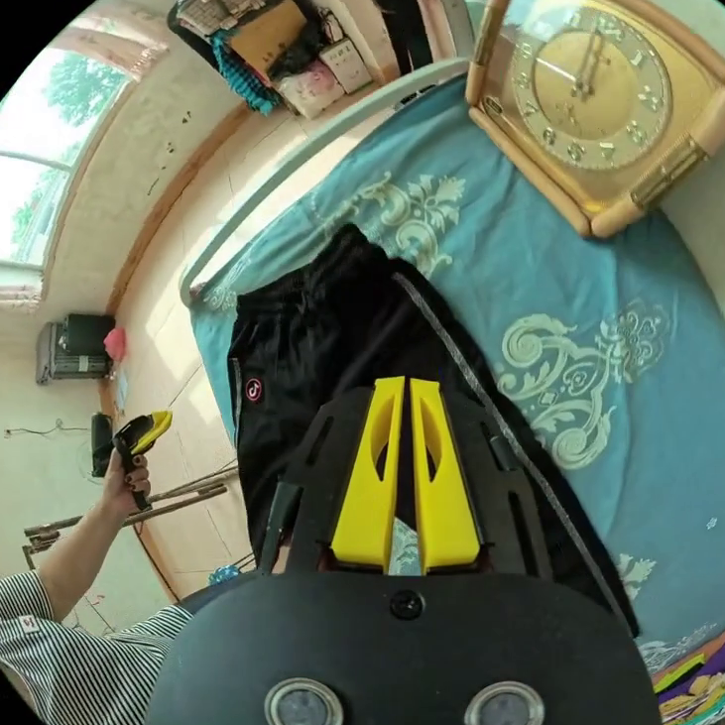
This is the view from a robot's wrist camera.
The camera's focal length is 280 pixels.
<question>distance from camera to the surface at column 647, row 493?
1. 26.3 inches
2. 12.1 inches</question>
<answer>2.</answer>
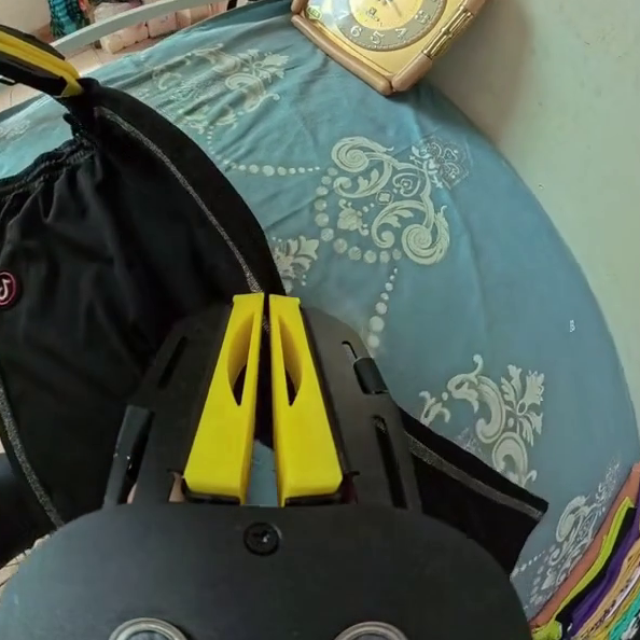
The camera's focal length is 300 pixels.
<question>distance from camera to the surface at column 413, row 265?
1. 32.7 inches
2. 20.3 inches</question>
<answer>2.</answer>
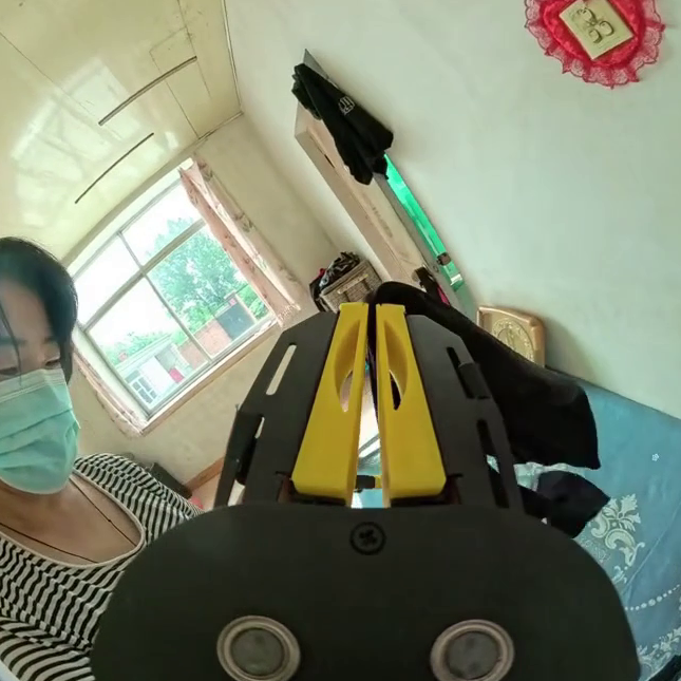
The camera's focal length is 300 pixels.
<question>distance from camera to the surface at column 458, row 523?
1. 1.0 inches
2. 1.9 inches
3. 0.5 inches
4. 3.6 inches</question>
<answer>2.</answer>
